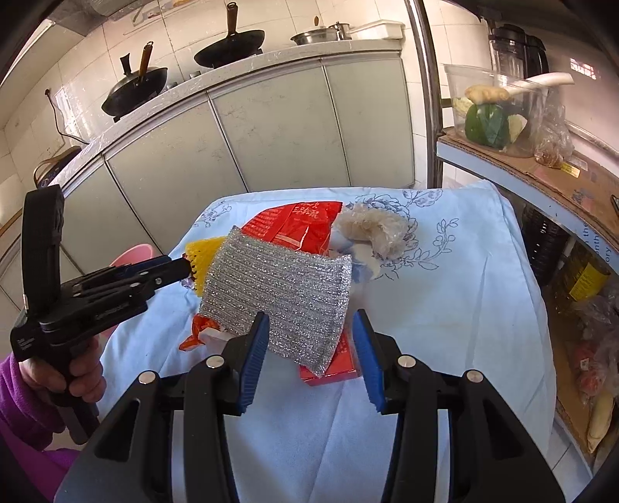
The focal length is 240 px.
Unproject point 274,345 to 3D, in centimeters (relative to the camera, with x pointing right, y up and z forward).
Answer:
(-2.7, -6.8, 17.0)

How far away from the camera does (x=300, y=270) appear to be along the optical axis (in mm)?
169

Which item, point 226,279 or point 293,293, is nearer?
point 293,293

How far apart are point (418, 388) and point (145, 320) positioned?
1.133 ft

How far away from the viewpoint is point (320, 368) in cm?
16.2

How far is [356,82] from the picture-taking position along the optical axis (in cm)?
70.2

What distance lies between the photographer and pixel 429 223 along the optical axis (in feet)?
0.886

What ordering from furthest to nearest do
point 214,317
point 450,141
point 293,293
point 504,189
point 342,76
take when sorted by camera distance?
point 342,76 → point 450,141 → point 504,189 → point 214,317 → point 293,293

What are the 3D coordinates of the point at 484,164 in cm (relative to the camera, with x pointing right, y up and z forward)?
(31.1, 16.2, 31.8)

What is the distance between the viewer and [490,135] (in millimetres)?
295

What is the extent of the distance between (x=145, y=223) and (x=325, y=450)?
0.847 m

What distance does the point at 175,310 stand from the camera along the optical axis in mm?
274

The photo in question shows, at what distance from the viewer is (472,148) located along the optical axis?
12.99 inches

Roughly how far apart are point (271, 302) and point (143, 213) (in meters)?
0.753

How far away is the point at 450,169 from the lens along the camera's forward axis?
845mm

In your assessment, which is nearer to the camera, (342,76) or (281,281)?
(281,281)

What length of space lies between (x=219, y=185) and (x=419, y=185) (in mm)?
935
